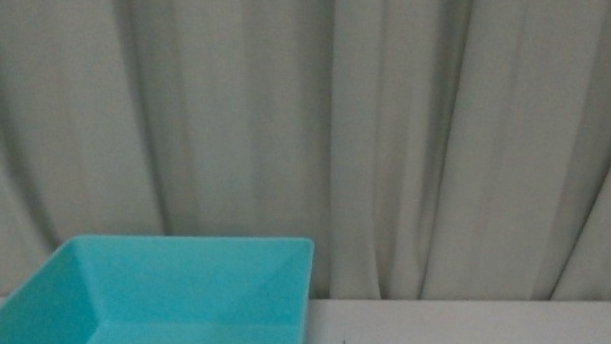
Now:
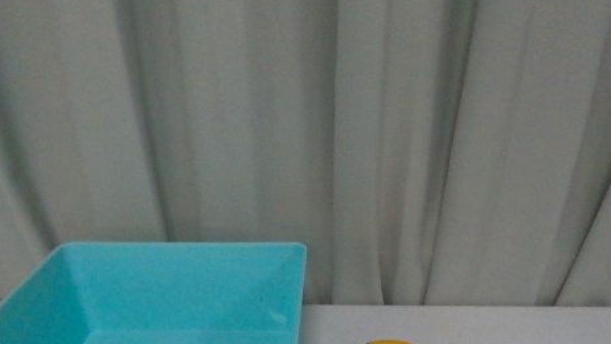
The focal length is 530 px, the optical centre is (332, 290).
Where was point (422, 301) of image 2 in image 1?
[419, 295]
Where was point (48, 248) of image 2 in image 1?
[48, 242]
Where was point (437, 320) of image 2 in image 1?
[434, 314]
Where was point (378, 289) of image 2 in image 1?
[376, 283]
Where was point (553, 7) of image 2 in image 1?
[549, 4]
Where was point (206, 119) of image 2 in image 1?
[206, 116]
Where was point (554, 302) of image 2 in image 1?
[550, 296]
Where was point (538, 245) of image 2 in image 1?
[535, 240]
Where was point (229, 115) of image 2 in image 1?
[228, 112]
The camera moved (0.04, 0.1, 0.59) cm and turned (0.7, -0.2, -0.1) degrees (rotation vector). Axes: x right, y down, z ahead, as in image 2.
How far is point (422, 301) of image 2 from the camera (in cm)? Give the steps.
In image 1: (419, 295)
Lens distortion: small
Without the rotation = (419, 295) rotated by (-0.7, 0.2, 0.1) degrees = (421, 302)
Parallax in x = 421 - 422 = -1 px, too small to triangulate
Estimated depth ≈ 61.5 cm
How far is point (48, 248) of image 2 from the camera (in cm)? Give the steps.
In image 1: (48, 242)
Lens distortion: small
Without the rotation = (48, 242) rotated by (-0.7, 0.2, 0.1) degrees = (51, 248)
Parallax in x = 51 - 48 = 3 px, too small to triangulate
Estimated depth ≈ 56.7 cm
